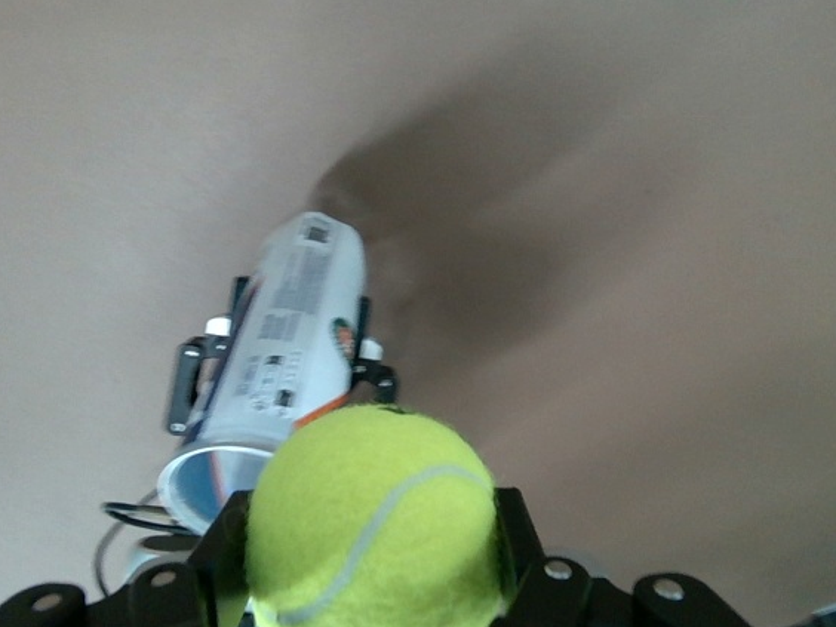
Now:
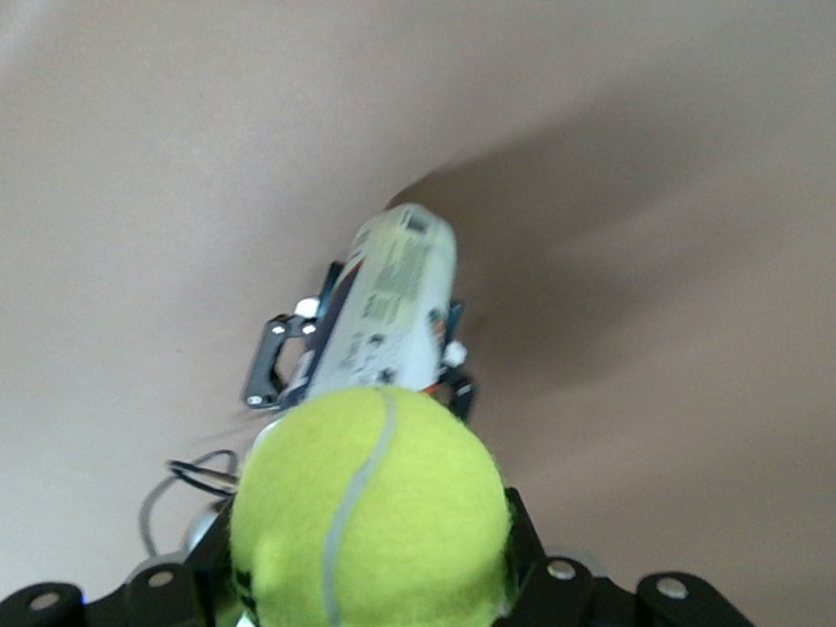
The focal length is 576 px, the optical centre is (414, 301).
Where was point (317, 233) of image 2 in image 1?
[225, 244]
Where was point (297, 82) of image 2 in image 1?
[175, 101]
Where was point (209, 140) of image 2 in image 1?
[102, 169]
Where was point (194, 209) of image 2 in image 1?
[102, 239]
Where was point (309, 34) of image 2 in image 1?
[177, 54]
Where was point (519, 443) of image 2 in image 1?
[458, 415]
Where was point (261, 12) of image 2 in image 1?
[127, 39]
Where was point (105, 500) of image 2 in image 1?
[73, 542]
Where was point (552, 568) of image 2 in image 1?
on the gripper
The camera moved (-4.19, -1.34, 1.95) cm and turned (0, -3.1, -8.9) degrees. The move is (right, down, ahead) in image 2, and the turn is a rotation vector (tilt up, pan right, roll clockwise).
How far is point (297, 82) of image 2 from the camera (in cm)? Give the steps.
In image 1: (175, 101)
Lens distortion: small
Corrected for the turn = (175, 101) rotated by (0, 3.1, 8.9) degrees = (243, 73)
Parallax in x = 243 - 297 = -54 px
Pixels from centre = 243 - 414 = -171 px
Depth = (focal length · move right - pixels from centre · move ahead) / parallax = (576 · (-4.19) - (-171) · 1.95) / (-54) = (-2413.44 - (-333.45)) / (-54) = -2079.99 / (-54) = 38.5 cm
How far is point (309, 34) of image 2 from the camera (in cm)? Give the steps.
In image 1: (177, 54)
Lens distortion: small
Corrected for the turn = (177, 54) rotated by (0, 3.1, 8.9) degrees = (252, 28)
Parallax in x = 252 - 309 = -57 px
Pixels from centre = 252 - 414 = -162 px
Depth = (focal length · move right - pixels from centre · move ahead) / parallax = (576 · (-4.19) - (-162) · 1.95) / (-57) = (-2413.44 - (-315.9)) / (-57) = -2097.54 / (-57) = 36.8 cm
